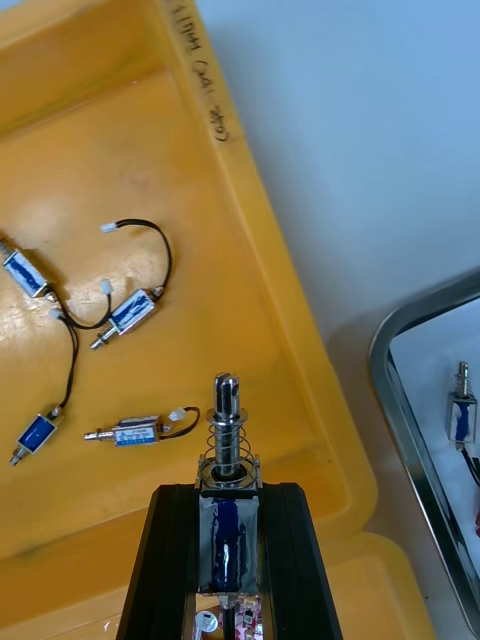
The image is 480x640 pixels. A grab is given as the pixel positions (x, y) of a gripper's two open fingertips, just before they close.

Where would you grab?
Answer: [[137, 401], [153, 454]]

